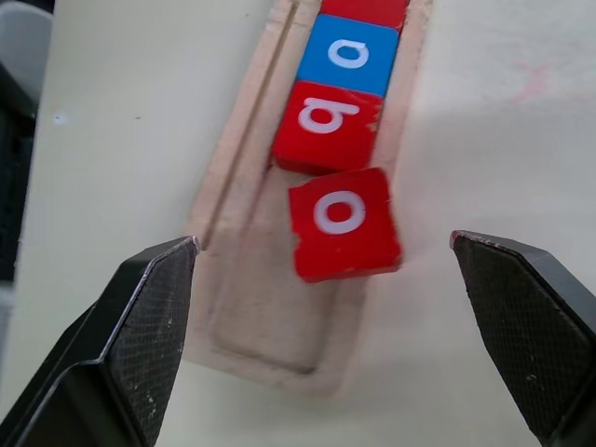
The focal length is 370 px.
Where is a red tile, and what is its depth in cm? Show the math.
Location: (342, 223)
Opposite edges: (335, 174), (351, 277)
Size in the image = √((351 − 335)² + (277 − 174)²) = 104 px
Real size ≈ 3.2 cm
Depth = focal length × real size / size in the image = 370 × 3.2 / 104 = 11.4 cm
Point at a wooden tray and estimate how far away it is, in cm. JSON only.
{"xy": [264, 326], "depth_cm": 11.3}
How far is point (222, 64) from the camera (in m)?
0.144
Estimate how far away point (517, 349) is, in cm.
7.3
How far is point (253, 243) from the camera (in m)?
0.121
